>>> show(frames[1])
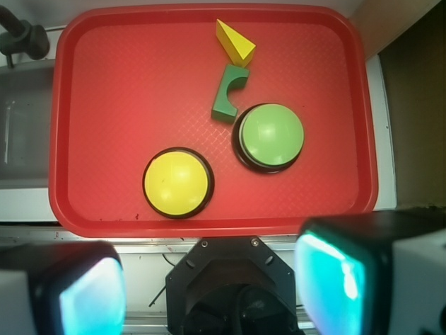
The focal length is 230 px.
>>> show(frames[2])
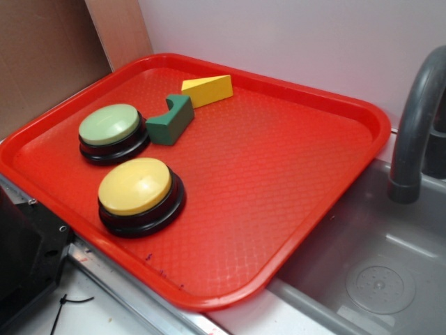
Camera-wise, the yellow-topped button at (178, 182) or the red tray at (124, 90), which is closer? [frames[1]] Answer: yellow-topped button
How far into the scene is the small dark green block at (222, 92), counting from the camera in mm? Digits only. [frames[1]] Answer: 273
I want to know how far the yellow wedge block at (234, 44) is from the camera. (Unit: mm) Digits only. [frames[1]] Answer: 277
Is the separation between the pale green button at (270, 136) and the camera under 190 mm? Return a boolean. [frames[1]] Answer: false
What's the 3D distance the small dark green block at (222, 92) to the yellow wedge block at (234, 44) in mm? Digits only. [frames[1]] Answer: 61
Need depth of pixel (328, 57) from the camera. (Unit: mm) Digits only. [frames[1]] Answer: 323
